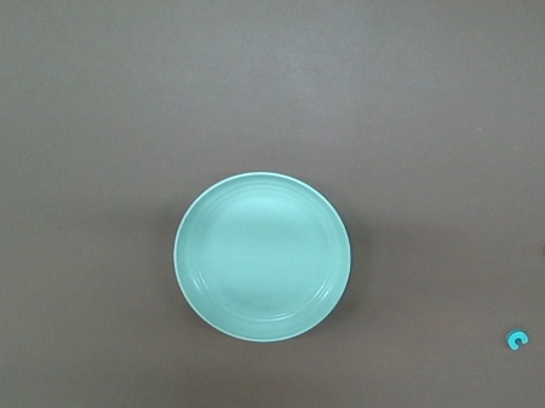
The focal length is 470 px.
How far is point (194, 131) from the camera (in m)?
0.514
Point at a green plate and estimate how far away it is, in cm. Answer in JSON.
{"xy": [262, 243], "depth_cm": 54.3}
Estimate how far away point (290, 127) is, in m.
0.518
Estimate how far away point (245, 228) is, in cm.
53.7
